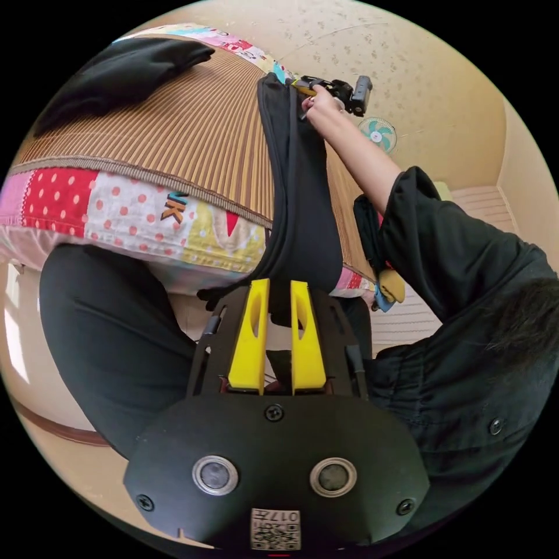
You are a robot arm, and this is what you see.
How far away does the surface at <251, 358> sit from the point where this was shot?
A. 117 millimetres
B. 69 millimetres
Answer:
B
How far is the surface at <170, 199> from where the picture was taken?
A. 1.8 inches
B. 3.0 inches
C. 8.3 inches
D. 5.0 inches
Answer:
D
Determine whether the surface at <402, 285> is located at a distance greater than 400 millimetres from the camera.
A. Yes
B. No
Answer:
A
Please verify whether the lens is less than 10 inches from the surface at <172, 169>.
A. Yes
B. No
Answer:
A
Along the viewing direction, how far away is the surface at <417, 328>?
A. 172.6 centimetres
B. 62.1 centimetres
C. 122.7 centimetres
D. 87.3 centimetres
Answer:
A
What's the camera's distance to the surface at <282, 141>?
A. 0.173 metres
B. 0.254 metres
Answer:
B
